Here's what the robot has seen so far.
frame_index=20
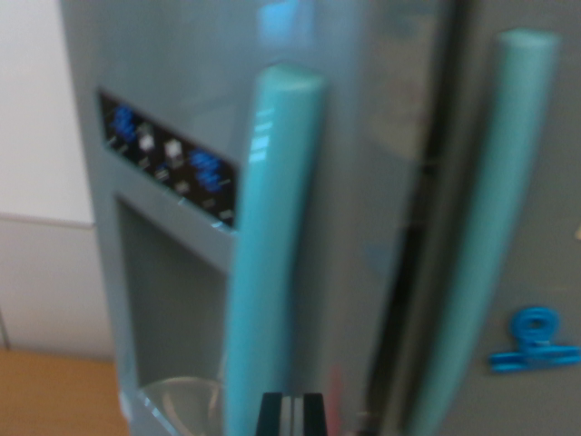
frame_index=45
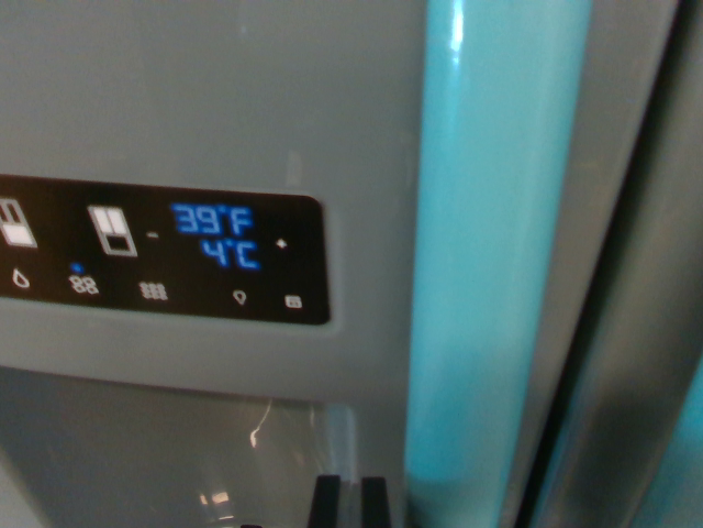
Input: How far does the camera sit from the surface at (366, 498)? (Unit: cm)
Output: 13.2 cm.
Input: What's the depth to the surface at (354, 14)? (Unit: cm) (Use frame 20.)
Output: I'd estimate 15.1 cm.
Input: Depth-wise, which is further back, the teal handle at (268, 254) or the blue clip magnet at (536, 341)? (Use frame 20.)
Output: The blue clip magnet sits farther back.
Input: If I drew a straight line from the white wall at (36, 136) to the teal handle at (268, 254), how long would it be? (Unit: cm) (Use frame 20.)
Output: Roughly 39.7 cm in a straight line.
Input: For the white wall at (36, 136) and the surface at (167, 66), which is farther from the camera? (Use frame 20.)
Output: I'd go with the white wall at (36, 136).
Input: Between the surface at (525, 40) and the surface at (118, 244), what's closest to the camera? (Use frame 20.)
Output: The surface at (525, 40) sits closer.
